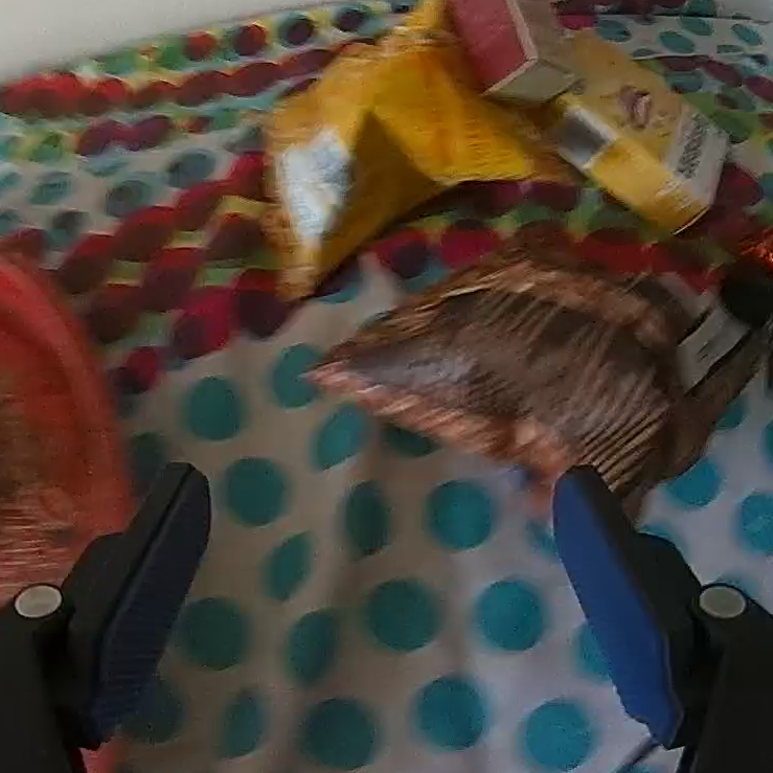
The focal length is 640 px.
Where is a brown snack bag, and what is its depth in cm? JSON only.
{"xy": [538, 362], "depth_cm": 16.8}
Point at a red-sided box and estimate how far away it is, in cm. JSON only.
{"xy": [503, 18], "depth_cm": 21.9}
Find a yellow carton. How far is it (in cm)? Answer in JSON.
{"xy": [619, 126], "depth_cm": 24.0}
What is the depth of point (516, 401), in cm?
17.3
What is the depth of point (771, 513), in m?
0.190
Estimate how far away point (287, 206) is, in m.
0.252
